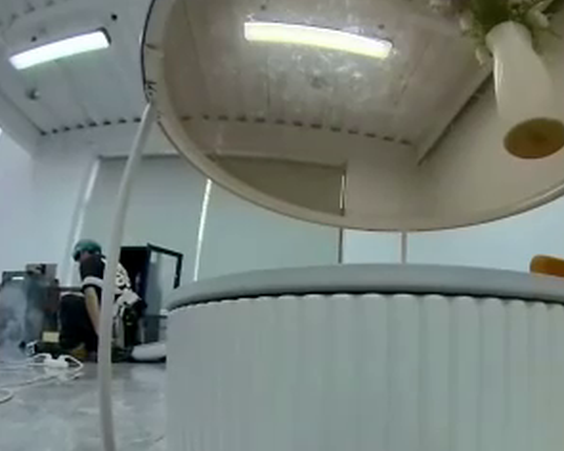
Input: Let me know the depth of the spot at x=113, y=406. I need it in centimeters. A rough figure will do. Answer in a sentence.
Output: The range from the camera to the spot at x=113, y=406 is 62 cm.
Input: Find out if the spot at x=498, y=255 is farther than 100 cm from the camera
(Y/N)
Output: Y
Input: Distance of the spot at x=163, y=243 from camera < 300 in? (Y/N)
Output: Y
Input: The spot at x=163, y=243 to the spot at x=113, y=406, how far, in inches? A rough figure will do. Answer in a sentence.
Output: The 3D distance between the spot at x=163, y=243 and the spot at x=113, y=406 comes to 130 in.
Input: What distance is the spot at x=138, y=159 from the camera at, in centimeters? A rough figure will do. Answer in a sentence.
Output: The range from the camera to the spot at x=138, y=159 is 33 cm.
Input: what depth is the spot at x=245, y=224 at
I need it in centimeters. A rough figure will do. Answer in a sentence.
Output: The depth of the spot at x=245, y=224 is 374 cm.
